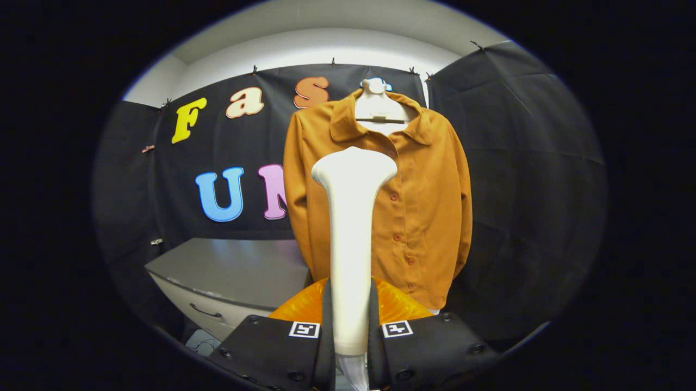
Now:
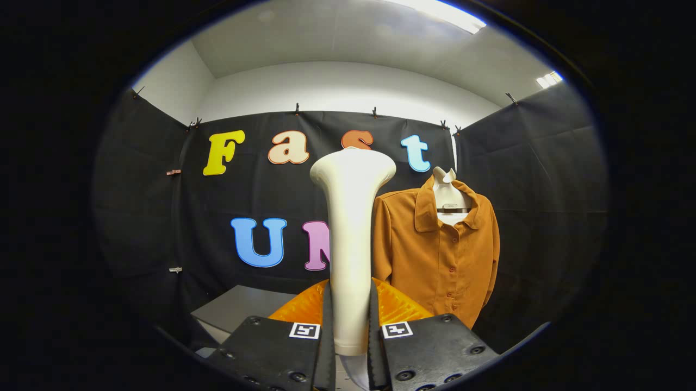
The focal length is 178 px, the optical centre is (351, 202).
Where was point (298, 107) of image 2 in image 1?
[255, 69]
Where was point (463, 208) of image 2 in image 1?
[405, 120]
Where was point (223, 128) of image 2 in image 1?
[188, 101]
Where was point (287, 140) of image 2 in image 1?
[243, 96]
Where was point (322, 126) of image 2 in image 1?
[278, 79]
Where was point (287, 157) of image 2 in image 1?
[243, 110]
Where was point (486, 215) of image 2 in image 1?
[442, 131]
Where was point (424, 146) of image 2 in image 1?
[388, 88]
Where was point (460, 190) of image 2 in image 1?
[398, 101]
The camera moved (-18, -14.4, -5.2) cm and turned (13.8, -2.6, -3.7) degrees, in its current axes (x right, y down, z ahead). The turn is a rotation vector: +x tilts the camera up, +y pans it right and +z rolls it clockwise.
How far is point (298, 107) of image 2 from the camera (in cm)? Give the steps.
In image 1: (255, 69)
Lens distortion: too large to triangulate
Depth ≈ 102.0 cm
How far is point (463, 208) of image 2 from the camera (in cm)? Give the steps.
In image 1: (405, 120)
Lens distortion: too large to triangulate
Depth ≈ 44.8 cm
